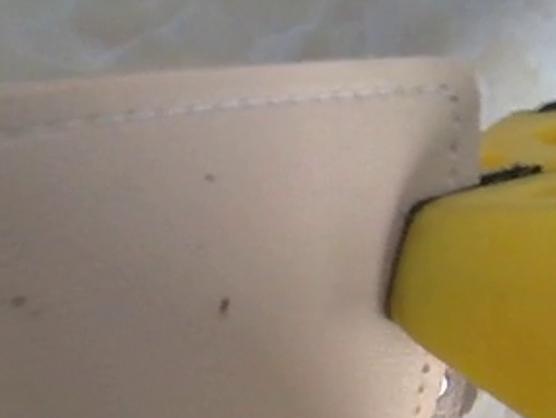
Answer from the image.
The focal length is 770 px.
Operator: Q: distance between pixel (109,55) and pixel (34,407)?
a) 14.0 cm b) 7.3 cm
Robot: b
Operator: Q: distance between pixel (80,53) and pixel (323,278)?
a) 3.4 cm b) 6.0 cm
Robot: b
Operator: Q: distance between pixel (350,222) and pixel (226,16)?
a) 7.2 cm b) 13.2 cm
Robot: a
